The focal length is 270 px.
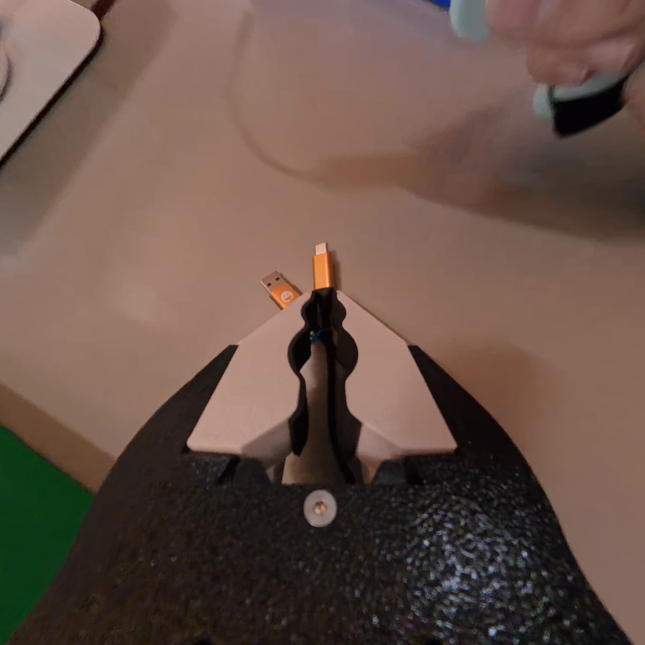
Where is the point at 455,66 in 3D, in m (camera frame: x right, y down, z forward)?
(0.085, -0.165, 0.174)

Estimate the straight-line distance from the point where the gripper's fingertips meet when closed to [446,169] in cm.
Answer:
10.9

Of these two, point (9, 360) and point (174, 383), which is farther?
point (9, 360)

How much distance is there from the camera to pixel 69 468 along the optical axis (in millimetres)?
167

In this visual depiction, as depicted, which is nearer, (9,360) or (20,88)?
(9,360)

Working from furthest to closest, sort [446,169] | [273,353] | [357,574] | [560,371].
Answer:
[446,169], [560,371], [273,353], [357,574]

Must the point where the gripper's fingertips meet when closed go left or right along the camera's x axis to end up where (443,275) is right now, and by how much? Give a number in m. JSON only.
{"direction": "right", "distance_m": 0.069}

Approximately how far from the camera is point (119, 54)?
0.730 ft

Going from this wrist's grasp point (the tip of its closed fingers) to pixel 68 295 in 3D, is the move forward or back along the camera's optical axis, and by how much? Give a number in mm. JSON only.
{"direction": "forward", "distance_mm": 37}

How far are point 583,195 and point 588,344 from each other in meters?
0.083

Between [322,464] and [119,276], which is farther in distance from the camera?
[119,276]

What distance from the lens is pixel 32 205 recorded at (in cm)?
20.9

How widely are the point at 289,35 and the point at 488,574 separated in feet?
0.982

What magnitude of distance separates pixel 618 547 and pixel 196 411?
0.190 metres

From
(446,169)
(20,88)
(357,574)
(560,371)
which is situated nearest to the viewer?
(357,574)

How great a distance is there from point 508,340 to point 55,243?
30.8 cm

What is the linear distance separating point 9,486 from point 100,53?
322mm

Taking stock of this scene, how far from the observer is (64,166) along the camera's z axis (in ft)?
0.692

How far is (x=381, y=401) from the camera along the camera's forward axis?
7.6cm

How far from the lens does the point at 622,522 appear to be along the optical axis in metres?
0.123

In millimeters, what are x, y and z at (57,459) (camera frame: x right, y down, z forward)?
(-165, 85, 169)

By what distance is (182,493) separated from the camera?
0.055 m

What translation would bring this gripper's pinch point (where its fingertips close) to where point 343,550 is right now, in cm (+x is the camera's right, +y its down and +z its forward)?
(0.4, 5.2, -10.8)

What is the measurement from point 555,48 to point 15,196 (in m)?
0.336

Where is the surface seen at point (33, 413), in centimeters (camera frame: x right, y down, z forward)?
(-18.9, 5.9, 17.7)

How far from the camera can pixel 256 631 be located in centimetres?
3.7

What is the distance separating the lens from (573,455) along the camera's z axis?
0.130 m
